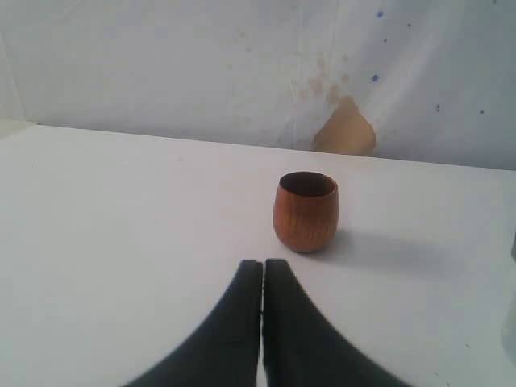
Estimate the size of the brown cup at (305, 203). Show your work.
Physical size ≈ 9.7 cm
Endpoints: (305, 172), (305, 251)
Apparent size = 251 - 172 = 79 px
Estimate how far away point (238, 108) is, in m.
0.76
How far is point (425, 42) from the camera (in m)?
0.66
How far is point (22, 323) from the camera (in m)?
0.35
